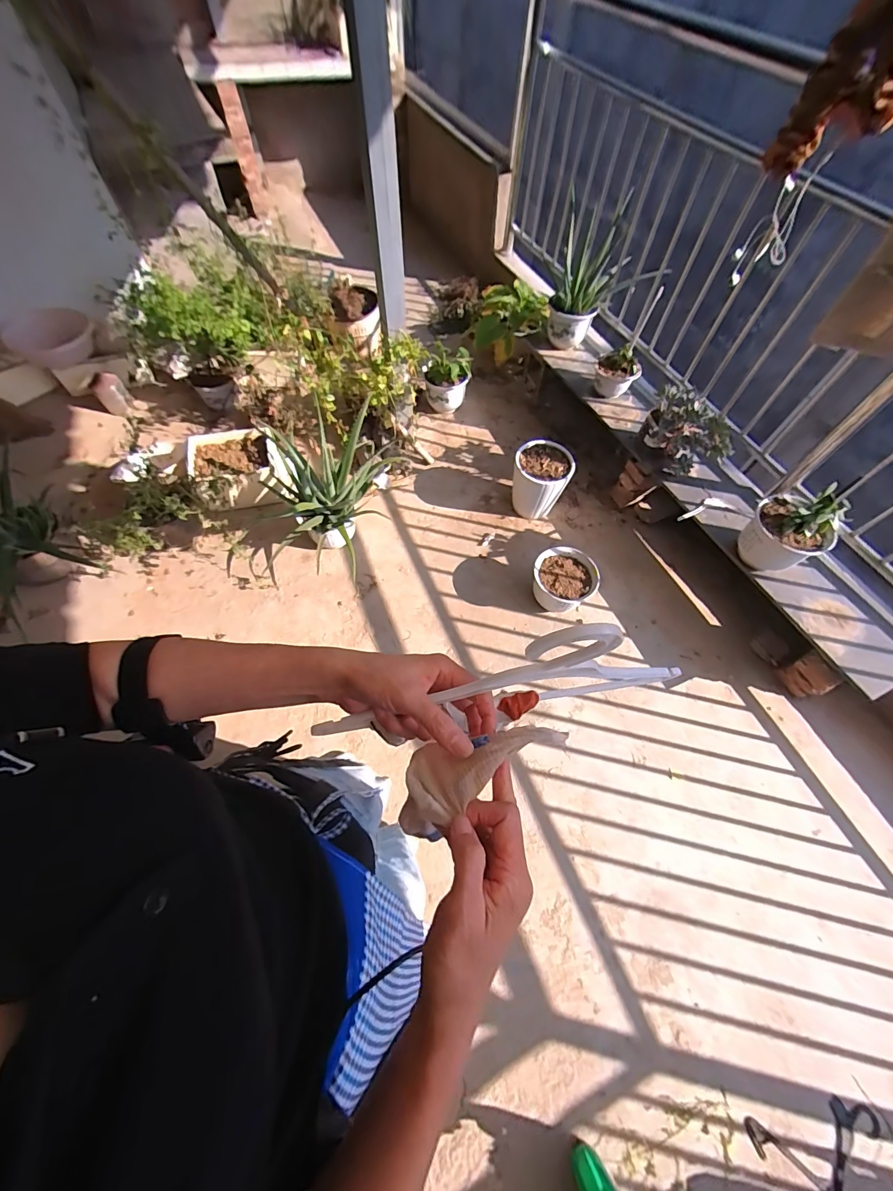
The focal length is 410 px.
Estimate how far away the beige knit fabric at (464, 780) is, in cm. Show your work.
Edge pixels: (404, 832), (546, 728)
Physical span ≈ 13.9 cm
Apparent span = √((546 − 404)² + (832 − 728)²) = 176 px
Distance from the camera = focal length × physical span / apparent span = 410 × 13.9 / 176 = 32.4 cm
